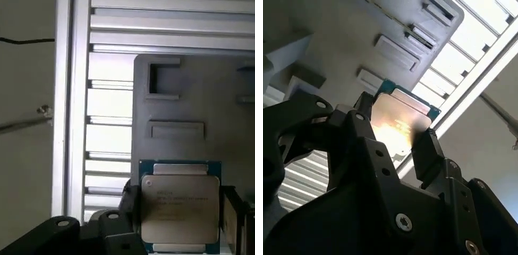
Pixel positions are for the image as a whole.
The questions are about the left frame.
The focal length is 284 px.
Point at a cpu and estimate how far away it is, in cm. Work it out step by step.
Position in the image: (180, 210)
Edges: (178, 252), (180, 161)
Size in the image = √((180 − 178)² + (252 − 161)²) = 91 px
Physical size ≈ 5.0 cm
Depth = focal length × physical size / size in the image = 284 × 5.0 / 91 = 15.6 cm
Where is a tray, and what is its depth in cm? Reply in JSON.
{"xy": [228, 119], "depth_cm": 30.1}
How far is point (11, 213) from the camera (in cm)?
117.1
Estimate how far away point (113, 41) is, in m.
0.308
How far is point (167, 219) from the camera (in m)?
0.155
